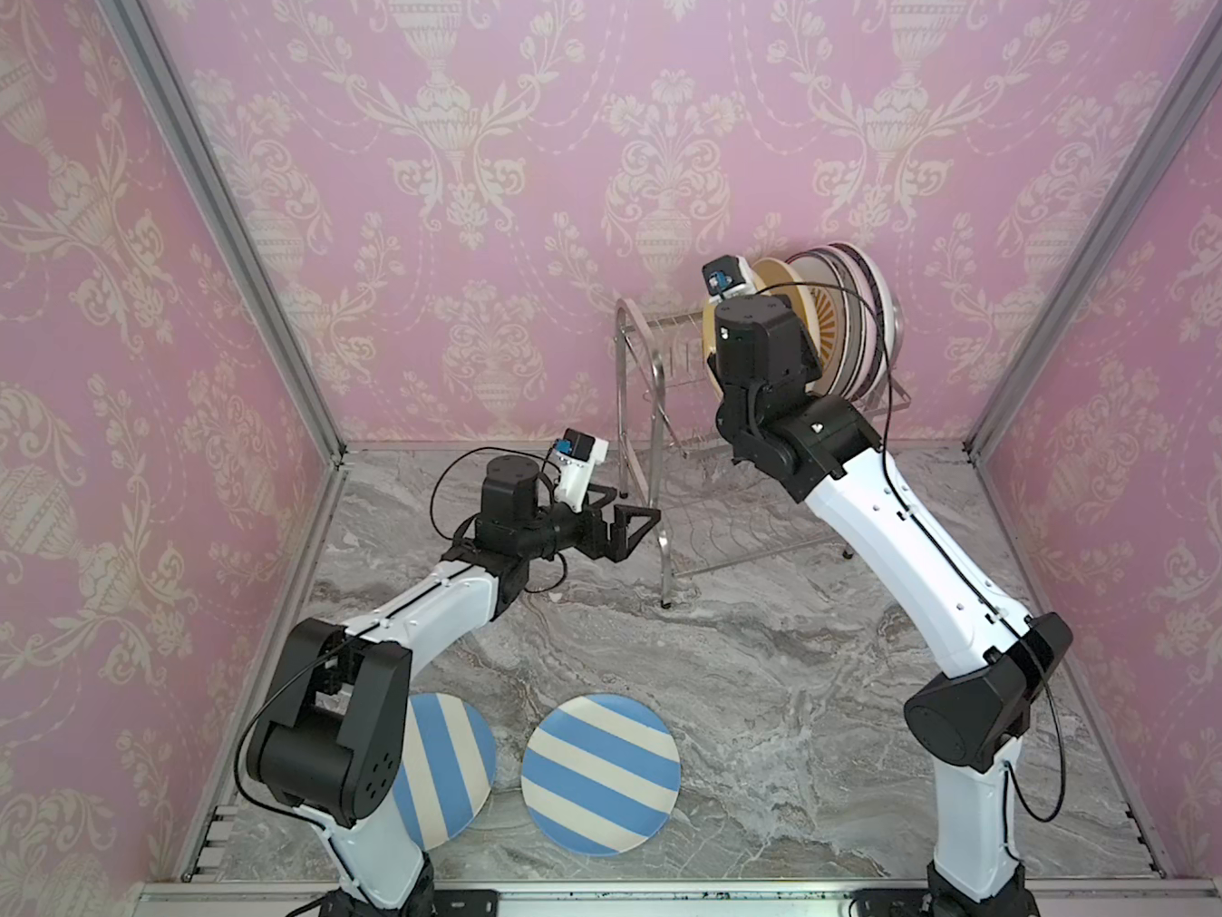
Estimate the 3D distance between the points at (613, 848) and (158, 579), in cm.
63.8
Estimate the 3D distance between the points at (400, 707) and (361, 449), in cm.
86.1
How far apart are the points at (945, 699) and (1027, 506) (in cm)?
78.2
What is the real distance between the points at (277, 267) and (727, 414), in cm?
77.6
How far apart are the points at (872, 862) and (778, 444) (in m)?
0.561
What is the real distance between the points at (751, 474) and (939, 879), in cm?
68.7
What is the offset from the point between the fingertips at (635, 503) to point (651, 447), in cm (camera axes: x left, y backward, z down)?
-1.9, 1.9, -7.2
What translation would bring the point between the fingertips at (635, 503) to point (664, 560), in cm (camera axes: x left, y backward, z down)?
-4.2, -6.5, 7.8
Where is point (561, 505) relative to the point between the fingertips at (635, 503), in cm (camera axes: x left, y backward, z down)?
9.1, 7.3, 0.3
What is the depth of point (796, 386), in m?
0.572
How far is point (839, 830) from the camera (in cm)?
82.5
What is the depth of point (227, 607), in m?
0.957
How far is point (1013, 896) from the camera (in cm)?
65.7
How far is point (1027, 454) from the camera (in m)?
1.140
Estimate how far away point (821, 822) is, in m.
0.829
